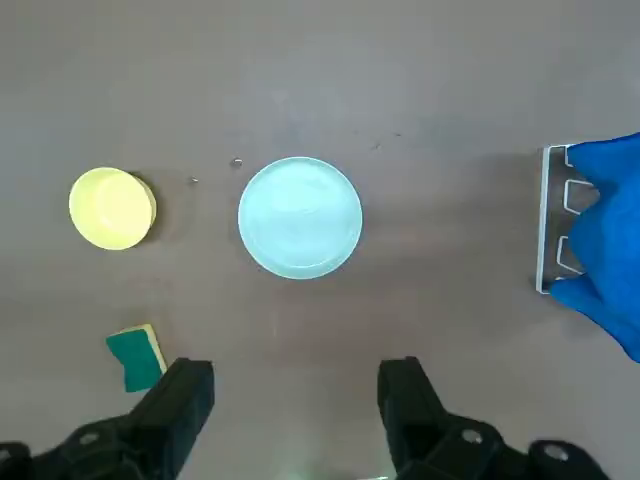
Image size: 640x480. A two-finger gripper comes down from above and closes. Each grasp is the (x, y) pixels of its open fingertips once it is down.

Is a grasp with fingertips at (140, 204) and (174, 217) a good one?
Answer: Yes

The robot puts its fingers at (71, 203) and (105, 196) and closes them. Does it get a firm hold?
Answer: Yes

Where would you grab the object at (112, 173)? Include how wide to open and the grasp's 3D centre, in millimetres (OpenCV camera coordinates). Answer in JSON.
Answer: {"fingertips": [[128, 227], [136, 250]], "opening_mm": 37, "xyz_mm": [-291, -8, 590]}

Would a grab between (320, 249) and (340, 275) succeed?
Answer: Yes

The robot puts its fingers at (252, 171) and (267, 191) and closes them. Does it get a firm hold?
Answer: Yes

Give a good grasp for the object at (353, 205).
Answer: [[296, 250], [309, 290]]

